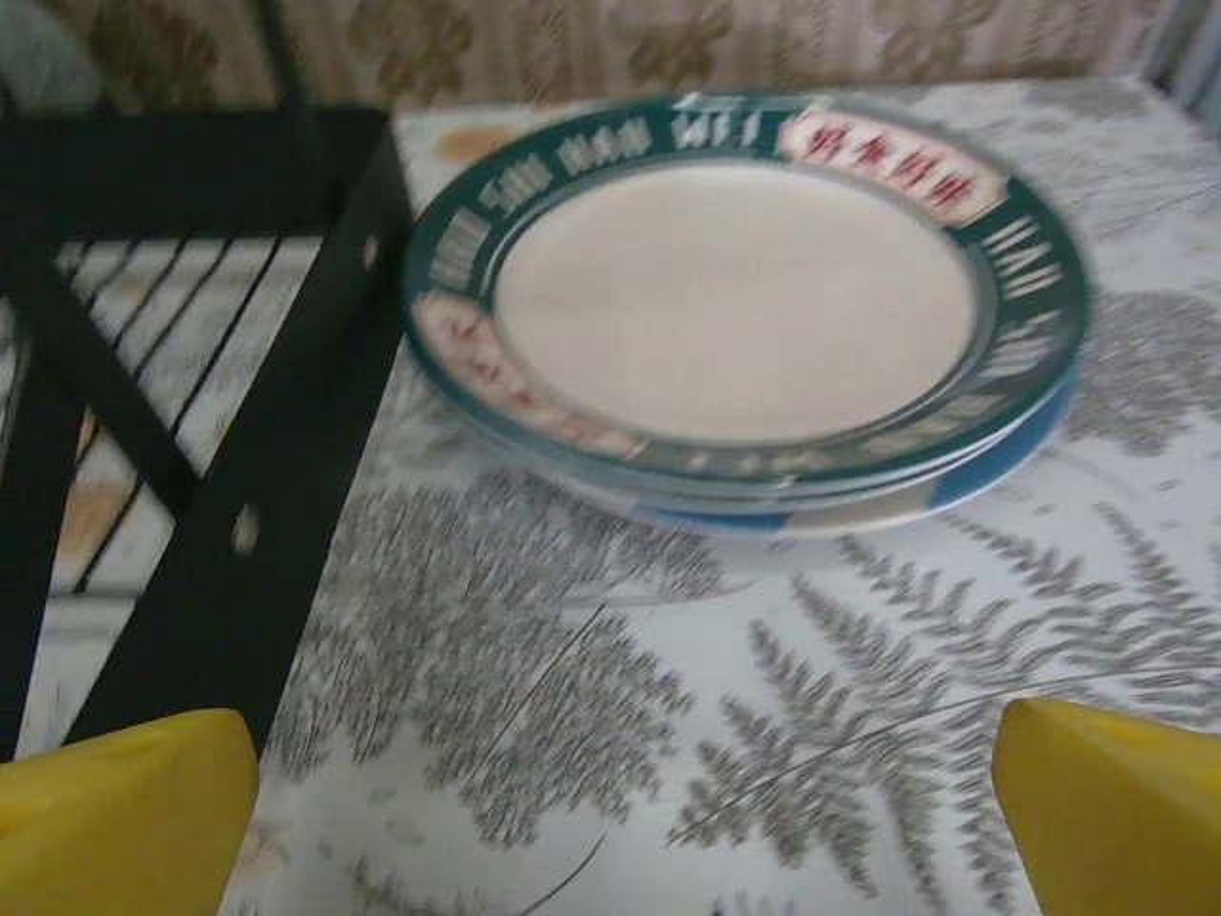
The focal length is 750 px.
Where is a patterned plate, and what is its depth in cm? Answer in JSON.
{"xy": [748, 294], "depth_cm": 23.9}
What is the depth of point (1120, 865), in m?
0.07
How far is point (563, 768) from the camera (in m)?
0.16
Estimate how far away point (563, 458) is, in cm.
17.2
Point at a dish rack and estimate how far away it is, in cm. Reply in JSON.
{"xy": [117, 186], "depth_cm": 25.4}
